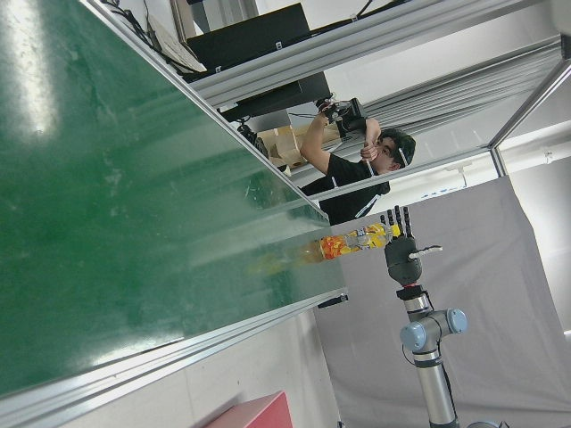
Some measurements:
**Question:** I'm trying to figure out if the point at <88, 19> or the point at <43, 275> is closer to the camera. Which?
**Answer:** point at <43, 275>

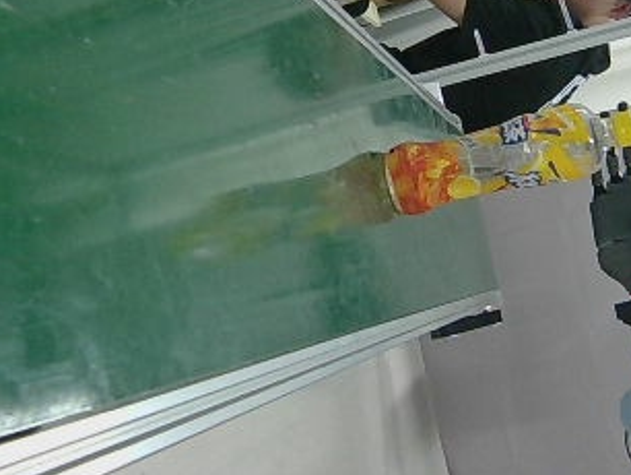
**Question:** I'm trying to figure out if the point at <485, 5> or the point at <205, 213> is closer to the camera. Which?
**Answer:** point at <205, 213>

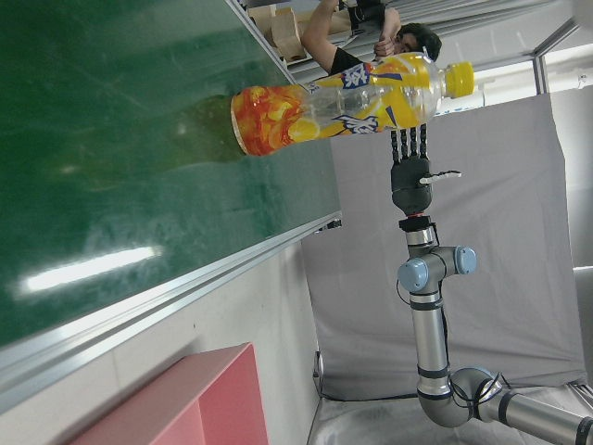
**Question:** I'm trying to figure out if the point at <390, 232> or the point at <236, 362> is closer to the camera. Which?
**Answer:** point at <236, 362>

